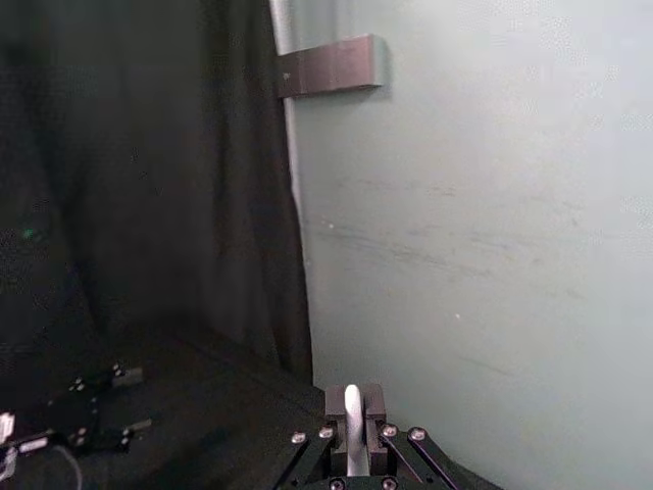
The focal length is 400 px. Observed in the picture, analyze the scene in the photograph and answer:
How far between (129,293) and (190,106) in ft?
1.433

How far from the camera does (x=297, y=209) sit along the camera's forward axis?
3.266ft

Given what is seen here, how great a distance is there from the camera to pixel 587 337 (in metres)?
0.635

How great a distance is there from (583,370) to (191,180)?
0.842 m

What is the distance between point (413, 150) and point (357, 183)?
154 millimetres

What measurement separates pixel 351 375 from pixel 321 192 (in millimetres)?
473

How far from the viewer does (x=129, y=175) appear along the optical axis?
2.750 feet

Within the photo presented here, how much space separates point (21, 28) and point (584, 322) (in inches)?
41.34

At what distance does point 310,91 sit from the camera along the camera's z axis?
845mm

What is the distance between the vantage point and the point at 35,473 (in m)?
0.513

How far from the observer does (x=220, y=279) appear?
992 millimetres

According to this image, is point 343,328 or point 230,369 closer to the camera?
point 230,369

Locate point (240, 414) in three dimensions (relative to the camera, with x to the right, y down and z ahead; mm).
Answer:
(-128, 253, 597)

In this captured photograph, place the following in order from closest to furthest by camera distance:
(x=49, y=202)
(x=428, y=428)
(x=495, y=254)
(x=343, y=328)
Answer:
(x=495, y=254)
(x=49, y=202)
(x=428, y=428)
(x=343, y=328)

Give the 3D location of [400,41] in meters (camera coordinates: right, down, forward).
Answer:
(0.134, -0.368, 0.720)

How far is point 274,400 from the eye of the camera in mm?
621

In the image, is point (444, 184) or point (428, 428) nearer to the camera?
point (444, 184)

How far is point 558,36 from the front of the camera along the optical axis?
56.1cm

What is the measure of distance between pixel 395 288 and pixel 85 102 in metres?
0.719

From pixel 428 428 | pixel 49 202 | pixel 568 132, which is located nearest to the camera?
pixel 568 132

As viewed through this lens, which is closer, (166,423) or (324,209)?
(166,423)

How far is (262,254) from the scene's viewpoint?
1.010 meters

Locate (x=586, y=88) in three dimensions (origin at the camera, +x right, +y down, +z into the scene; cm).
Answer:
(36.3, -21.9, 55.5)
